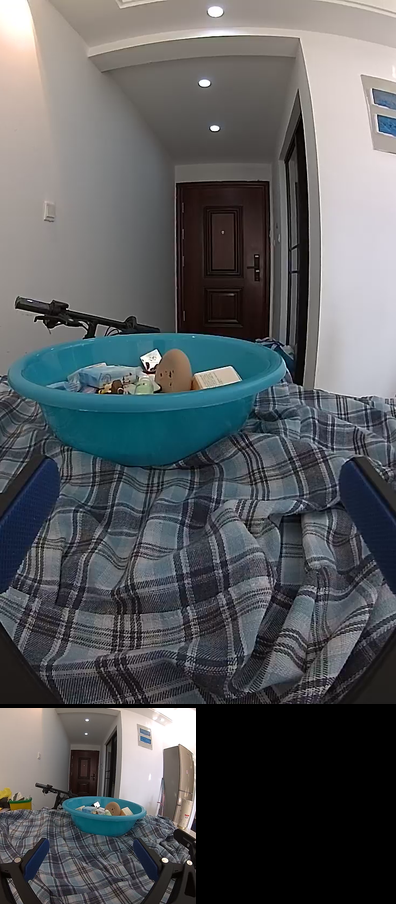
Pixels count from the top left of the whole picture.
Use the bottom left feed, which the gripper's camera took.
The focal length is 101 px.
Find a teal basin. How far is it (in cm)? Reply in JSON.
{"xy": [104, 825], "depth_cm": 29.5}
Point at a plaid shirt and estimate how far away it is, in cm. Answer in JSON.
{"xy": [75, 856], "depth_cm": 23.0}
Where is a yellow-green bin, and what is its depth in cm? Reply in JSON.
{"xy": [21, 804], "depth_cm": 44.4}
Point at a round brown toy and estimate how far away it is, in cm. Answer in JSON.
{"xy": [113, 809], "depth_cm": 42.8}
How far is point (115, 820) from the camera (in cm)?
26.1
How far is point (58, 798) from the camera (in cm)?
89.0
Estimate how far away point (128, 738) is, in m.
1.365
